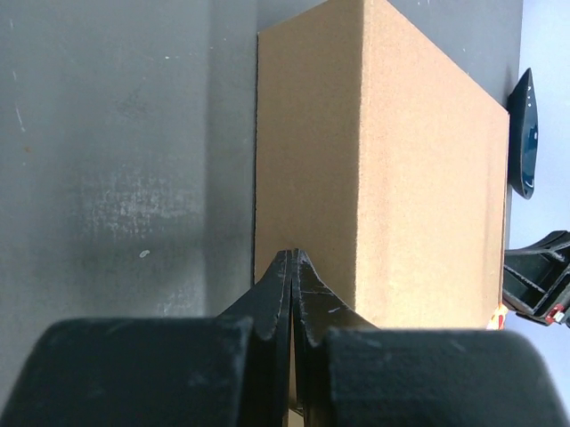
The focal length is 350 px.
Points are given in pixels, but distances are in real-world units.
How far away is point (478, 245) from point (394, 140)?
16.5 centimetres

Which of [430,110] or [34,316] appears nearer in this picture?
[34,316]

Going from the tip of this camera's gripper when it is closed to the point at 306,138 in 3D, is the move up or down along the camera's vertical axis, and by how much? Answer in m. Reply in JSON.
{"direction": "up", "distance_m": 0.053}

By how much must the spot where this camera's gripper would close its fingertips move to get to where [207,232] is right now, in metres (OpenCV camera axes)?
(-0.038, -0.011, 0.008)

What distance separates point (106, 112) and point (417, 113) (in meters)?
0.143

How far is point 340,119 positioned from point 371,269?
2.60 inches

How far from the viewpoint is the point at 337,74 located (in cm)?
14.3

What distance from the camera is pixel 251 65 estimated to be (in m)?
0.170

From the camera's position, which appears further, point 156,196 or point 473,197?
point 473,197

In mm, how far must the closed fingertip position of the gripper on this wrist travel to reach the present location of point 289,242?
14

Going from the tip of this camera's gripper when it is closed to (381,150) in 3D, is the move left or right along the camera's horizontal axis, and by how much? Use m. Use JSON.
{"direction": "right", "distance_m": 0.040}

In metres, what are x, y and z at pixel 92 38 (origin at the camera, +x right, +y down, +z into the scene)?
(-0.068, -0.060, 0.118)

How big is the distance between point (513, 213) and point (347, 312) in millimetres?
727

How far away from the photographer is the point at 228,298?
0.552 ft

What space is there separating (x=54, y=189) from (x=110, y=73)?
0.046 meters

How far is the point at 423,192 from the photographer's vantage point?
19.0 centimetres

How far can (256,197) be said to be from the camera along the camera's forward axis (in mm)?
174

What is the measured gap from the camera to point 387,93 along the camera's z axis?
0.154 m

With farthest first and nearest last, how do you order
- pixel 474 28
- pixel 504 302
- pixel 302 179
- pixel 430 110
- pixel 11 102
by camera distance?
pixel 474 28, pixel 504 302, pixel 430 110, pixel 302 179, pixel 11 102

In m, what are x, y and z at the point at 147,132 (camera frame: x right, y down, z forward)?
(-0.055, -0.031, 0.134)

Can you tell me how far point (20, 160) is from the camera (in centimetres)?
10.6

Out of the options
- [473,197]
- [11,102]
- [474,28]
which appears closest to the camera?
[11,102]

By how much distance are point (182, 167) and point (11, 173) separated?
5.8 cm

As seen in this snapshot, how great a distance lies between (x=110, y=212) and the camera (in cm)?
12.6

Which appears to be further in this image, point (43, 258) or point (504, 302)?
point (504, 302)

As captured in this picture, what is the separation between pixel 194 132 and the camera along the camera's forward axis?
0.489ft

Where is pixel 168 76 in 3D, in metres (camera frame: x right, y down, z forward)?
(-0.049, -0.056, 0.139)
